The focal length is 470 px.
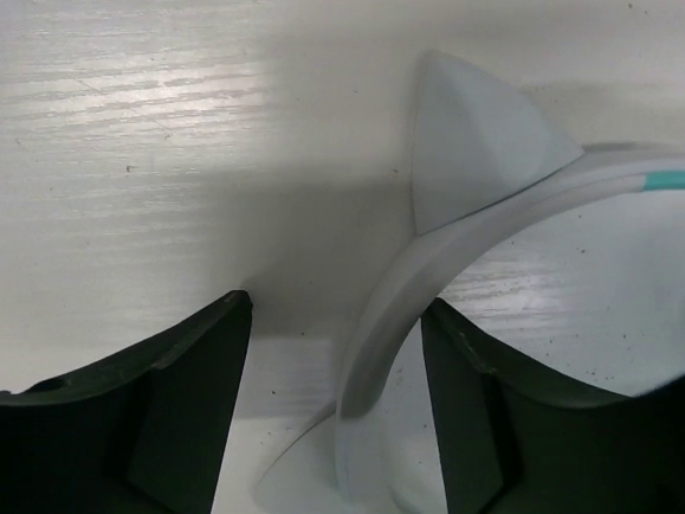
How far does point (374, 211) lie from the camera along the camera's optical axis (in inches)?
5.72

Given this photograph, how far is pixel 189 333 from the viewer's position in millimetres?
109

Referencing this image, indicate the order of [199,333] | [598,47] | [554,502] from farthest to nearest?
[598,47]
[199,333]
[554,502]

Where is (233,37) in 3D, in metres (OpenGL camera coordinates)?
(-0.030, 0.060, -0.126)

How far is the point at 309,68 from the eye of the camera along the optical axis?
13.0 cm

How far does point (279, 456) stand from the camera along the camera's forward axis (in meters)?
0.17

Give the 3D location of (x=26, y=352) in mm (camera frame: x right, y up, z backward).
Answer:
(-103, -31, -152)

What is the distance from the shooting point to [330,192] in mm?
142

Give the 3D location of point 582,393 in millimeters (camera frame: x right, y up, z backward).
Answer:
(37, -21, -71)

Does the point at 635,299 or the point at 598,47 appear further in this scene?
the point at 635,299

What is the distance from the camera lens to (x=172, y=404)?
0.286ft

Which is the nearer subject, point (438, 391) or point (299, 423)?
point (438, 391)

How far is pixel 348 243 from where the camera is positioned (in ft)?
0.49

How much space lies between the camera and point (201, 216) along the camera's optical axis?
0.14m

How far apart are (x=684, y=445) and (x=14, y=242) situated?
0.16 metres

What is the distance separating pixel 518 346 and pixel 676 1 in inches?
4.60

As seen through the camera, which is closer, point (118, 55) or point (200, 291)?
point (118, 55)

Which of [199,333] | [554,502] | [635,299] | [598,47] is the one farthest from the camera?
[635,299]

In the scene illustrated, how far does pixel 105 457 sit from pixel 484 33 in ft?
0.44

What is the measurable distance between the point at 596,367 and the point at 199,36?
175 millimetres

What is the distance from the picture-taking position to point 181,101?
130 mm

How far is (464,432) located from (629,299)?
0.364 feet

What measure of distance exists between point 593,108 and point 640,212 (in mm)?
40
